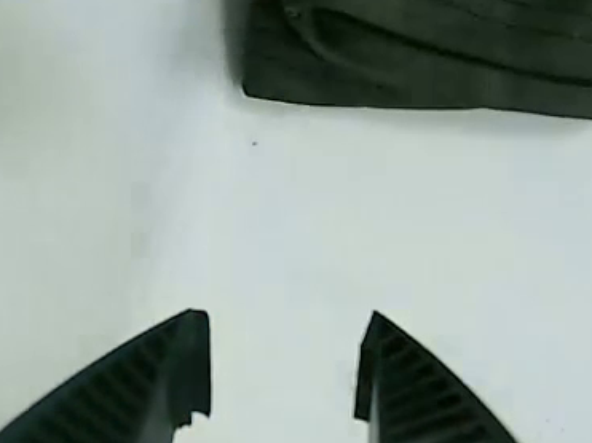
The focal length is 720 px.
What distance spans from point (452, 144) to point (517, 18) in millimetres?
45

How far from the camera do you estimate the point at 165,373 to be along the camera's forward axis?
11.3 cm

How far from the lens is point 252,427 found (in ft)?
0.725

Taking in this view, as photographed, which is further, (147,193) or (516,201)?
(516,201)

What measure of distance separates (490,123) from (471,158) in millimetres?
13

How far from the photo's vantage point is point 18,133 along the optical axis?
18.5 cm

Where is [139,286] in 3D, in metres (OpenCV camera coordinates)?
(-0.045, 0.018, 0.202)

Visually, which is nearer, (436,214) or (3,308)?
(3,308)

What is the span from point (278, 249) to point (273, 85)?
0.050 meters

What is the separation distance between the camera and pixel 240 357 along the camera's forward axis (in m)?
0.217

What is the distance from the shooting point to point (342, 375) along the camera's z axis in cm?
23.1

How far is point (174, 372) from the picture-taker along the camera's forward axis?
0.380 ft

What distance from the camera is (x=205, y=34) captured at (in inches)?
7.95

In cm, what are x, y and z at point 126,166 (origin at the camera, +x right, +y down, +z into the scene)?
(-4.7, -1.5, 19.7)

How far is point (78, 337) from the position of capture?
197 millimetres

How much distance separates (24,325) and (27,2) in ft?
0.280

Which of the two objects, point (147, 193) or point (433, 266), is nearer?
point (147, 193)

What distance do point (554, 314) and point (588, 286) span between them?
17 mm

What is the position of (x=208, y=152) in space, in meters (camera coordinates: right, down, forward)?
(-0.025, -0.020, 0.206)

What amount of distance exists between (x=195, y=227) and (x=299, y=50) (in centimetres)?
5.8

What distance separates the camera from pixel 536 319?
0.258 meters
